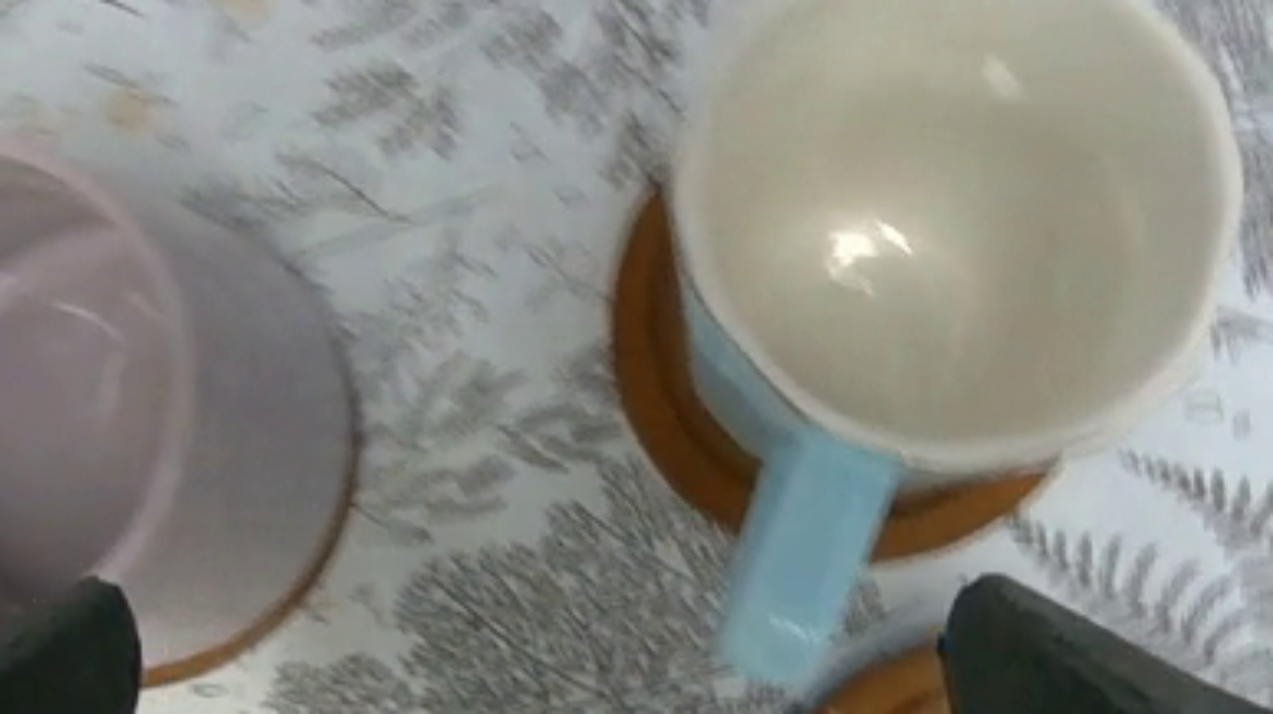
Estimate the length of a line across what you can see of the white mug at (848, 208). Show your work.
Real span ≈ 7.7 cm
Edges: (727, 52), (1045, 463)
Span in pixels = √((1045 − 727)² + (463 − 52)²) = 520 px
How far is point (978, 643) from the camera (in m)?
0.14
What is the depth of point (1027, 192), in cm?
26.2
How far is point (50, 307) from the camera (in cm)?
32.8
